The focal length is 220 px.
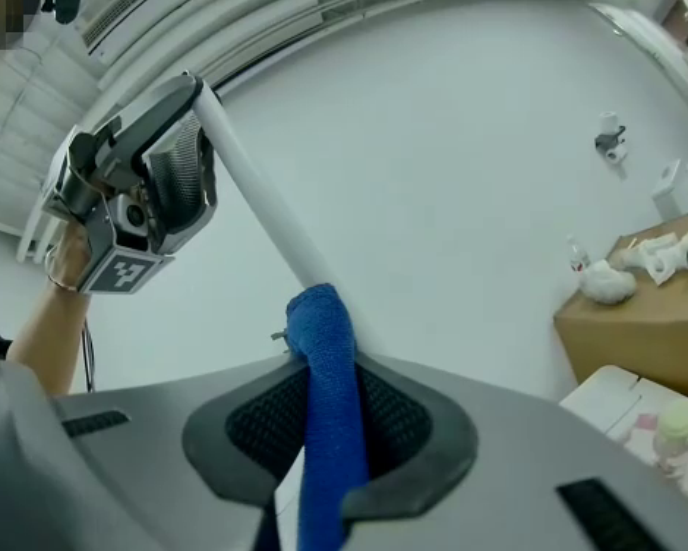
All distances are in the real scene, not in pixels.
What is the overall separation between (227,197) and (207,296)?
48.3 cm

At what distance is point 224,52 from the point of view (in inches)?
31.55

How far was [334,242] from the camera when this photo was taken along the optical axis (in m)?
0.832

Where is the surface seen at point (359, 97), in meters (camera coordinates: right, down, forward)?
(0.083, -0.877, 0.886)

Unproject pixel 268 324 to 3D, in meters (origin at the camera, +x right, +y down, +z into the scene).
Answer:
(-0.294, 0.197, 0.843)

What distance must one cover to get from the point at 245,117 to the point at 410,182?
39.38 inches

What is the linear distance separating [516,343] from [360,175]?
2.877 feet

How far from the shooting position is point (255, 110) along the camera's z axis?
3.247 feet

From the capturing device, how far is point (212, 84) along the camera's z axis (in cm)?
96.0

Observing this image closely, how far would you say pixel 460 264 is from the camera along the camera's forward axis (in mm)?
740

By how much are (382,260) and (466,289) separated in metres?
0.316

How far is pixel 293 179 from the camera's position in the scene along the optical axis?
0.893 m

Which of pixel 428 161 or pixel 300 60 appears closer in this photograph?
pixel 428 161

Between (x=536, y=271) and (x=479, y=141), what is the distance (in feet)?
1.931

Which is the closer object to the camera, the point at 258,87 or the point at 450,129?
the point at 450,129

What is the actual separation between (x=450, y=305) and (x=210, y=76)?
5.872ft

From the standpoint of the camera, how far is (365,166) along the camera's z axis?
84.2 centimetres

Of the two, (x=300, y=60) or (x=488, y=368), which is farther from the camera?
(x=300, y=60)

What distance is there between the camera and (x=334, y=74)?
0.929 metres

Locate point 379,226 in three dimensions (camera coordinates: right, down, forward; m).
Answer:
(0.135, -0.182, 0.806)

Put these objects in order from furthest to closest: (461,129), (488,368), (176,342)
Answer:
(176,342), (461,129), (488,368)

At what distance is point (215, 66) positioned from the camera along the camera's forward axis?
0.860m

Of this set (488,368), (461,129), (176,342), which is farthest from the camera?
(176,342)
